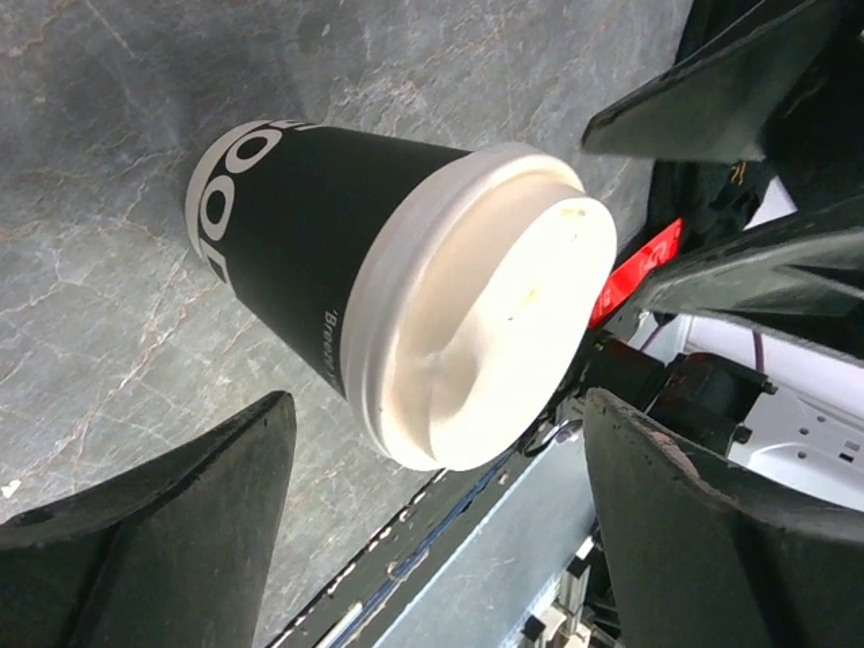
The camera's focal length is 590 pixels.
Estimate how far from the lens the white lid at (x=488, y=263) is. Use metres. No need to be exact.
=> About 0.12m.
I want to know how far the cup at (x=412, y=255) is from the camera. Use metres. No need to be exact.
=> Depth: 0.12m.
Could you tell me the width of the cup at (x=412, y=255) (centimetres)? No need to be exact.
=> Just about 8cm.
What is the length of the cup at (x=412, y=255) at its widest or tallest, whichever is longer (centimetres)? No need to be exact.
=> Roughly 11cm at its longest.
